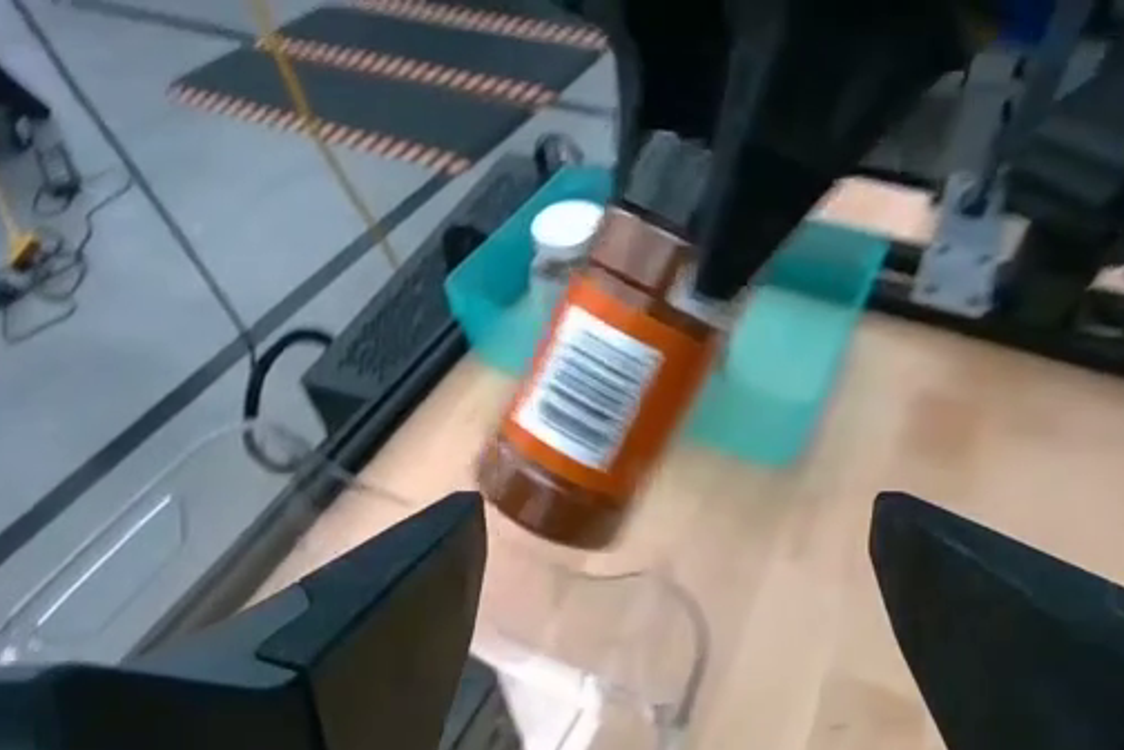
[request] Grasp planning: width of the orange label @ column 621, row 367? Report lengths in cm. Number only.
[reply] 3.8
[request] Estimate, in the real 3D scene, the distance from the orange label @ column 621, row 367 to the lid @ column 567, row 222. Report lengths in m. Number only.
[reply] 0.293
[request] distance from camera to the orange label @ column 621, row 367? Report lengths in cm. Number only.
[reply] 17.0
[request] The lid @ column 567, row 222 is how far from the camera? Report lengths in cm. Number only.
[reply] 44.2
